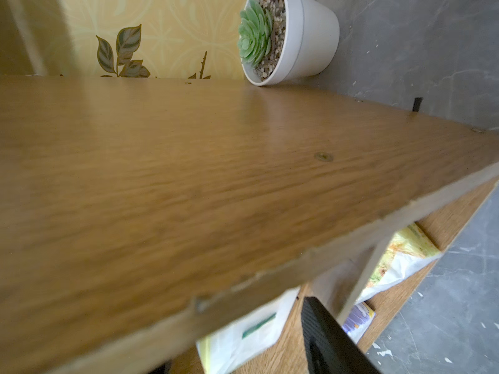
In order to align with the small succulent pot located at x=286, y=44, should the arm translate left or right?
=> Right.
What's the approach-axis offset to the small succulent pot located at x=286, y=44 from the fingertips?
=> About 17.8 cm.
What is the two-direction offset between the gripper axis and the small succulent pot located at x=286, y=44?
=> Right 4.7 cm / up 11.3 cm.
